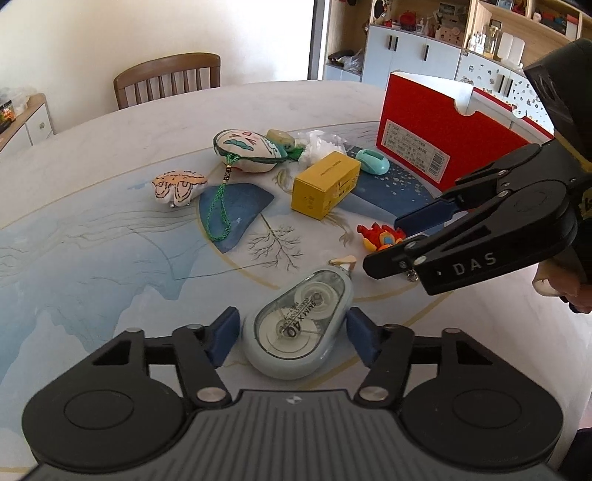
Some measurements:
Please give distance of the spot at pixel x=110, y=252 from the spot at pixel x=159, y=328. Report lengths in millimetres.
91 millimetres
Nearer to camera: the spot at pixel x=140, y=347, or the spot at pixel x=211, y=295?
the spot at pixel x=140, y=347
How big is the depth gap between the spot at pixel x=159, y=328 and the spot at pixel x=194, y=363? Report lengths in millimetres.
82 millimetres
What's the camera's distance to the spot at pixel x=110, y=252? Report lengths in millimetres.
194 millimetres
